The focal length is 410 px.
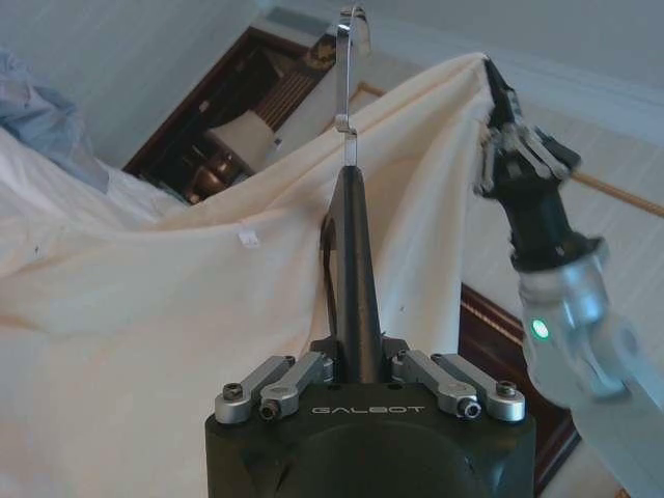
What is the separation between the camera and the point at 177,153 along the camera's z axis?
3627 millimetres

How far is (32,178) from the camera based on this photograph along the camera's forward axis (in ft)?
2.058

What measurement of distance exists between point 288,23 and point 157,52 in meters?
1.091

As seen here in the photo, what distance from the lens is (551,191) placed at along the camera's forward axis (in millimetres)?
356

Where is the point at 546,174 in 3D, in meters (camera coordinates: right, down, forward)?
(0.180, -0.067, 0.346)

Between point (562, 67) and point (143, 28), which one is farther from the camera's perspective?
point (143, 28)

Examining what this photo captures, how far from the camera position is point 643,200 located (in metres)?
1.837

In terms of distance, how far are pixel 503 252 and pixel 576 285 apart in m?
1.726

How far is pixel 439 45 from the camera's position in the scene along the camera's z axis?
2.665 m

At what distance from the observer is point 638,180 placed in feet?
6.174

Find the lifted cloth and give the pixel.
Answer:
(157, 312)

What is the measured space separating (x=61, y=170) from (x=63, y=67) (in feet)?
8.632

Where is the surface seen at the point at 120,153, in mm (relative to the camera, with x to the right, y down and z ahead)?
(-1787, -848, 3414)

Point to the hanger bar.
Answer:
(343, 83)

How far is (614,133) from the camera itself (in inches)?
78.96

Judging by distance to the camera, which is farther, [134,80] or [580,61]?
[134,80]

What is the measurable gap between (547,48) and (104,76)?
3.010 metres

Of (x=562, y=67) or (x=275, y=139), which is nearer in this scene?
(x=562, y=67)

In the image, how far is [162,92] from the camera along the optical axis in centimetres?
339.9
